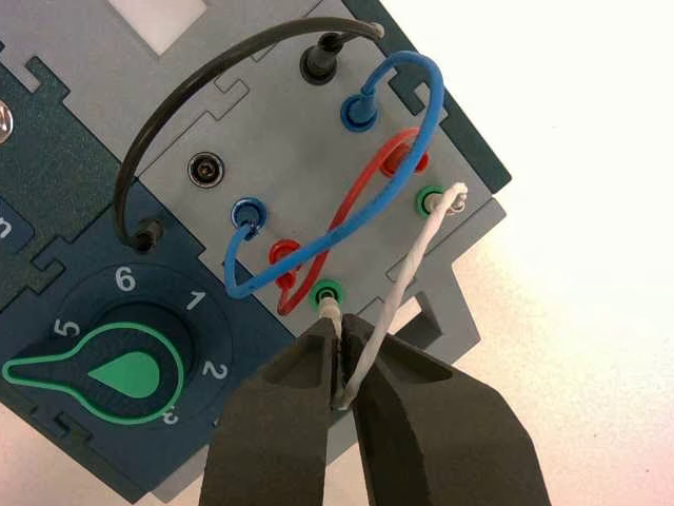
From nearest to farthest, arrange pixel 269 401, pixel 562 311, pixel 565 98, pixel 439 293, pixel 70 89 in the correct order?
pixel 269 401 < pixel 70 89 < pixel 439 293 < pixel 565 98 < pixel 562 311

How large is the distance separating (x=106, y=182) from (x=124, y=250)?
27 mm

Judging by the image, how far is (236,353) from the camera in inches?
7.31

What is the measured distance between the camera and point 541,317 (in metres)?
0.299

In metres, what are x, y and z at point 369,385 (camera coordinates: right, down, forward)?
(0.007, 0.030, 0.102)

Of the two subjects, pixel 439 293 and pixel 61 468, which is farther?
pixel 61 468

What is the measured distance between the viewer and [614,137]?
0.904 ft

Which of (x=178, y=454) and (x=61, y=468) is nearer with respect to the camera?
(x=178, y=454)

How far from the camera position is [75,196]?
16.3 cm

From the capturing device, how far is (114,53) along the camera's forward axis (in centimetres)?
15.4

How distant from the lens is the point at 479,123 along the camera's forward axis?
264 mm

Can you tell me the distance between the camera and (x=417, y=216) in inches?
7.16

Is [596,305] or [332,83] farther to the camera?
[596,305]

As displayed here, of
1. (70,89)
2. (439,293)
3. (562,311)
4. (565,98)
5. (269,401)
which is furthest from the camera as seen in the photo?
(562,311)

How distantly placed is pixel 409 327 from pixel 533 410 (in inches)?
6.31

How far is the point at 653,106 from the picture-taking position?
274mm

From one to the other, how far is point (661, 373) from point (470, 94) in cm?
23.7

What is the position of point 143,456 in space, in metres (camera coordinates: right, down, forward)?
(-0.085, 0.090, 0.190)

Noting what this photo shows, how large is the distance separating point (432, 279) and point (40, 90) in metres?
0.165

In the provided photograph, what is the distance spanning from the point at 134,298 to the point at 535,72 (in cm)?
24.4

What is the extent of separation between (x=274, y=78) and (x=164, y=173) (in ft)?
0.177

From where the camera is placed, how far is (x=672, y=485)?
34.6 centimetres

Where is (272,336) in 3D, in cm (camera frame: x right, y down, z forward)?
(-2.7, 3.5, 18.6)
